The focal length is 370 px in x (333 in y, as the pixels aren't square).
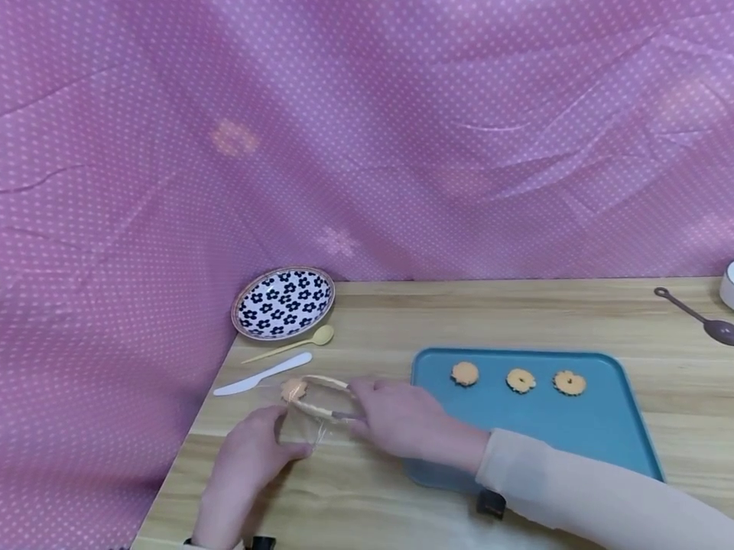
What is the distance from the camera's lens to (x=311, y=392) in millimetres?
607

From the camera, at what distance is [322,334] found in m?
0.68

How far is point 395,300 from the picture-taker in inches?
28.09

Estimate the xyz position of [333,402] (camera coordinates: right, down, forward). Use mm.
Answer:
(-53, 226, 589)

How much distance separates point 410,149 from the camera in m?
0.52

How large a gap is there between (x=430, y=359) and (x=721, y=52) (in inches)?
21.41

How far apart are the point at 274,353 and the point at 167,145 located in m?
0.41

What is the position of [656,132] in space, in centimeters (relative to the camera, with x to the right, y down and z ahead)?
(36.9, -20.2, 45.4)

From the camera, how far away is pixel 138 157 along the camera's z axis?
517 millimetres

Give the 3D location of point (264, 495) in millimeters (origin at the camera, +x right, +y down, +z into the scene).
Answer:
(-137, 331, 502)

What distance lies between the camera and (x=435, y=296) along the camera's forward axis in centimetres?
70.0

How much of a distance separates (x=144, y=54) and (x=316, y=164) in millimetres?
248

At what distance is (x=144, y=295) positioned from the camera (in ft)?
1.71

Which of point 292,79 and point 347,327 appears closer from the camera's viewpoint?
point 292,79

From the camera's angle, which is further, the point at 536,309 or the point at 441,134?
the point at 536,309

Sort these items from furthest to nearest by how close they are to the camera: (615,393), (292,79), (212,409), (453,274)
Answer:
(453,274)
(212,409)
(615,393)
(292,79)

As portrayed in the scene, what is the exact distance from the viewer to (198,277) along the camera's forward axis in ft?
2.08

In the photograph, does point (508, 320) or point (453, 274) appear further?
point (453, 274)

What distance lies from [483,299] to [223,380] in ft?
1.60

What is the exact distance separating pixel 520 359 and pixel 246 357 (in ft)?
1.55

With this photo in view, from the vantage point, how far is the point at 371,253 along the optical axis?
0.71m

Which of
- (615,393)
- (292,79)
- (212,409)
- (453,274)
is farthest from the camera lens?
(453,274)

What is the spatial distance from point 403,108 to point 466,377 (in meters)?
0.43
